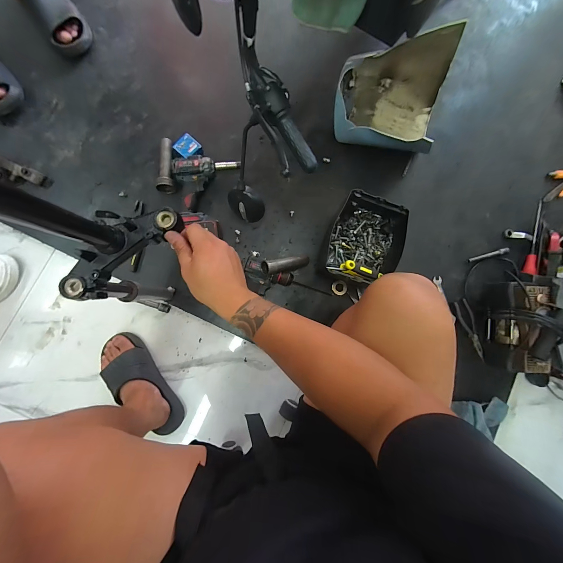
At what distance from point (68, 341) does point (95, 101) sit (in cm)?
71.4

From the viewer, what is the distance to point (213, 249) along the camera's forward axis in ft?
1.20

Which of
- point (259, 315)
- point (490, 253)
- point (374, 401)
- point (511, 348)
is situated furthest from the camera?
point (490, 253)

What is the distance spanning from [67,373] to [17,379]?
0.416 feet

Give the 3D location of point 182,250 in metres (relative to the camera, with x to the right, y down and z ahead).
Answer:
(-0.141, -0.045, 0.374)

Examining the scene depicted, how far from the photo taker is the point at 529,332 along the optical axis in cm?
68.8

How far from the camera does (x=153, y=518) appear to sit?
30.9 centimetres

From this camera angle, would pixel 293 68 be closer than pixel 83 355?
No

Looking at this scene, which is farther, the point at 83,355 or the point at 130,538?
the point at 83,355

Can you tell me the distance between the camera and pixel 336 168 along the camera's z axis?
820 millimetres

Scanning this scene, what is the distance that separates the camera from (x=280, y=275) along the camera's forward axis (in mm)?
736

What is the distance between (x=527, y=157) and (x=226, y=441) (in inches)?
50.27

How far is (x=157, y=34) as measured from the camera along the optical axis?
2.689ft

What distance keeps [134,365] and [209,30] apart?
38.09 inches

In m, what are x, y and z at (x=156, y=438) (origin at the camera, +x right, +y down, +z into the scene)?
(-0.321, 0.403, 0.678)

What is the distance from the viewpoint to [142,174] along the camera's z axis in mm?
778

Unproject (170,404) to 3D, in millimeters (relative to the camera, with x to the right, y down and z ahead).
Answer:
(-299, 331, 711)

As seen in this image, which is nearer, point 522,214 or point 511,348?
point 511,348

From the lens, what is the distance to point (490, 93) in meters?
0.87

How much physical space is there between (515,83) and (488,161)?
11.51 inches

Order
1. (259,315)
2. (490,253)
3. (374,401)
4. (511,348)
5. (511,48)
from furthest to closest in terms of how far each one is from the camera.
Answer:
(511,48), (490,253), (511,348), (259,315), (374,401)

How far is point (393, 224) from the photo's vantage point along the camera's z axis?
718 mm

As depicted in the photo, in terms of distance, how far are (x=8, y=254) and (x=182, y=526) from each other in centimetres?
80.4
